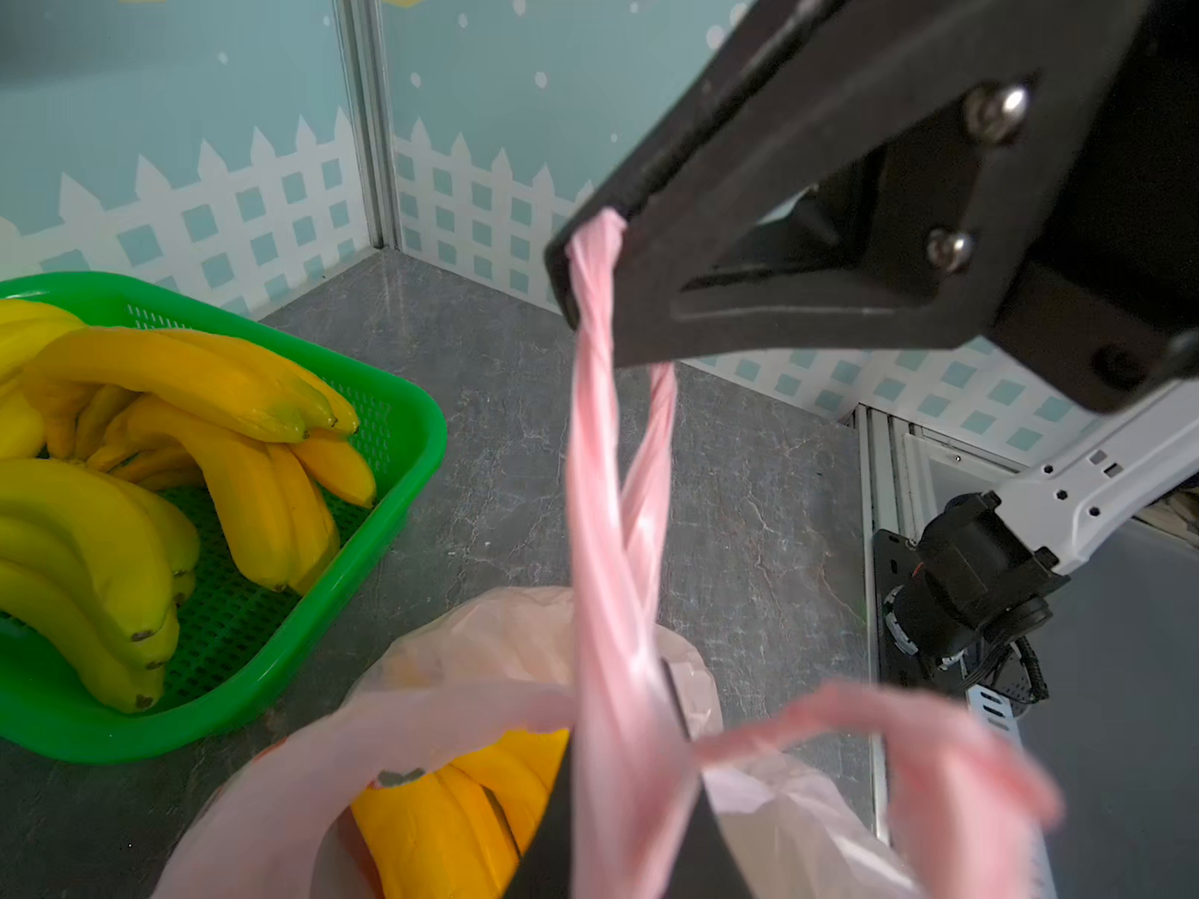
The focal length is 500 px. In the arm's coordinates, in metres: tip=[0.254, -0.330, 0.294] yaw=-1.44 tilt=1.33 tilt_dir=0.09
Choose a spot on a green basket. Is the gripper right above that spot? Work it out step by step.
Green basket: pixel (30, 688)
Going straight down, the gripper lands at: (629, 719)
Gap right in the picture: about -0.268 m
Gap up in the picture: about 0.073 m
Picture right, in the arm's axes = (cos(yaw), sin(yaw)) = (cos(-1.44), sin(-1.44)) = (0.130, -0.991)
Picture up, in the arm's axes = (-sin(yaw), cos(yaw)) = (0.991, 0.130)
Move = gap right * picture right + gap up * picture up = -0.268 * (0.130, -0.991) + 0.073 * (0.991, 0.130) = (0.038, 0.275) m
New position = tip + move = (0.254, -0.330) + (0.038, 0.275) = (0.292, -0.055) m
Length of the move = sqrt(0.038^2 + 0.275^2) = 0.278 m
Lined up (within 0.02 m)? 0.278 >= 0.02, so no
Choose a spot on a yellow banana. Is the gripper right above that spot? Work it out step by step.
Yellow banana: pixel (139, 360)
Going straight down, the gripper lands at: (629, 719)
Gap right in the picture: about -0.289 m
Gap up in the picture: about 0.226 m
Picture right, in the arm's axes = (cos(yaw), sin(yaw)) = (cos(-1.44), sin(-1.44)) = (0.130, -0.991)
Picture up, in the arm's axes = (-sin(yaw), cos(yaw)) = (0.991, 0.130)
Move = gap right * picture right + gap up * picture up = -0.289 * (0.130, -0.991) + 0.226 * (0.991, 0.130) = (0.186, 0.316) m
New position = tip + move = (0.254, -0.330) + (0.186, 0.316) = (0.440, -0.014) m
Length of the move = sqrt(0.186^2 + 0.316^2) = 0.367 m
Lined up (within 0.02 m)? 0.367 >= 0.02, so no
